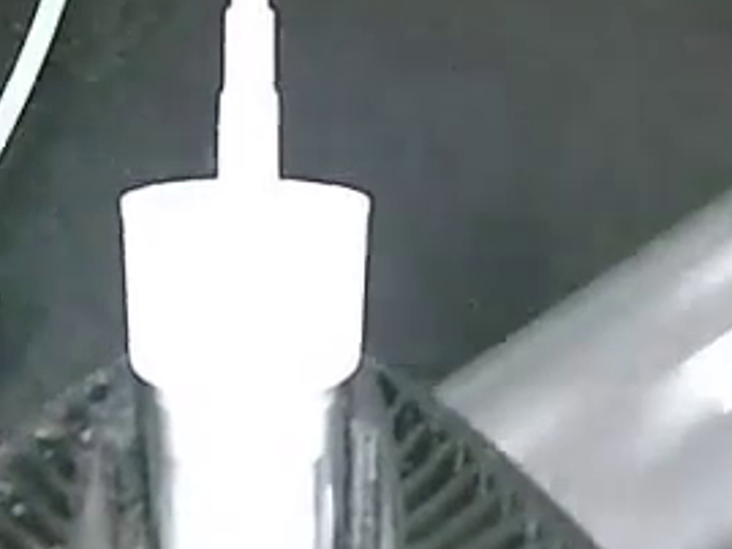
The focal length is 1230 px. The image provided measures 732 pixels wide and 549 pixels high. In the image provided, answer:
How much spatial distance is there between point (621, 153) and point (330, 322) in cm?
9.0

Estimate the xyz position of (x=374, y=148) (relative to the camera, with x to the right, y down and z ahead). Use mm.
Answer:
(1, -20, 192)

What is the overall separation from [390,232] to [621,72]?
45 mm

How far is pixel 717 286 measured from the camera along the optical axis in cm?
18.5

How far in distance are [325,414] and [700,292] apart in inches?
3.14

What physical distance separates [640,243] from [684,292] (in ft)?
0.06

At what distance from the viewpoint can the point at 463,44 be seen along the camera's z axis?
19.2 cm

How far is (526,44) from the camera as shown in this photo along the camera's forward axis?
0.19 meters

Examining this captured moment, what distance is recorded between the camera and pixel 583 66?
0.644ft

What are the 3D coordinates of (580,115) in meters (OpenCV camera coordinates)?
(0.034, -0.025, 0.197)

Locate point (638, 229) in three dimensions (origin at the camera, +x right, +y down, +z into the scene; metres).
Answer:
(0.044, -0.007, 0.201)

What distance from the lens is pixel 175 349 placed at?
122 millimetres

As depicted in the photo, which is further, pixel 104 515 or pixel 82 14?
pixel 82 14

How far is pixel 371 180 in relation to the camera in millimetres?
192

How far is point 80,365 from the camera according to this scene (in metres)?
0.19

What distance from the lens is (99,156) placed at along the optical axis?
0.604ft

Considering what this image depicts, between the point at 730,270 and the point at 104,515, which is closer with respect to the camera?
the point at 104,515

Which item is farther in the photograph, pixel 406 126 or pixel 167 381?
pixel 406 126

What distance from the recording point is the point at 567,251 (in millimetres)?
200

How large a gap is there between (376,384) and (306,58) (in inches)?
2.93

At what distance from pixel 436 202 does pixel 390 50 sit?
0.082 ft
